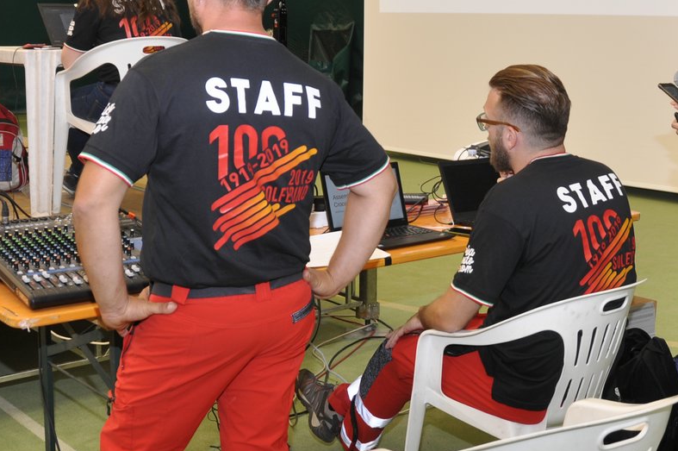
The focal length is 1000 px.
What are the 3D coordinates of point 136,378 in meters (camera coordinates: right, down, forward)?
(-0.37, 0.28, 1.87)

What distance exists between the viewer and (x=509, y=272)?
2.26 m

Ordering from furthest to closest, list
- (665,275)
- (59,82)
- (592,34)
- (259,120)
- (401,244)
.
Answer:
1. (592,34)
2. (665,275)
3. (59,82)
4. (401,244)
5. (259,120)

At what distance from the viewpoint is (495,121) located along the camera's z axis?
7.92 feet

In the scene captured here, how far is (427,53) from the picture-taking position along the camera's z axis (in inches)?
321

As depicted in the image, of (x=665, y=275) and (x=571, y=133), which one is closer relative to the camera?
(x=665, y=275)

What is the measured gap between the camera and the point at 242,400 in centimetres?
194

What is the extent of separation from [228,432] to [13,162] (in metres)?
3.00

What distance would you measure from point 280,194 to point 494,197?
2.06 feet

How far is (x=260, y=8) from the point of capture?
6.10ft

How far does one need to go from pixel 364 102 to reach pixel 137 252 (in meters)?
6.48

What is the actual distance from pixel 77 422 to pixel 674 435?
1894 millimetres

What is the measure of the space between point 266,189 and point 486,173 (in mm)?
1753

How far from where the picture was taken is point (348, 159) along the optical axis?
203 centimetres

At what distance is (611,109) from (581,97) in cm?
26

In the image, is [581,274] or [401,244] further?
[401,244]

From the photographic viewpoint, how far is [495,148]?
8.10ft

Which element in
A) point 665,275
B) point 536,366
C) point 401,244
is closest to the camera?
point 536,366

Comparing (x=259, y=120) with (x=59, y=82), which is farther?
(x=59, y=82)

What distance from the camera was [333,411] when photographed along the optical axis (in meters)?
2.91

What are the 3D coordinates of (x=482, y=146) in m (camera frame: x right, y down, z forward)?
(0.57, -0.32, 3.95)

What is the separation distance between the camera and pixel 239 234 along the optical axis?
1827mm

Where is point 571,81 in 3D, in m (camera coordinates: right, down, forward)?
(1.68, -1.04, 7.11)
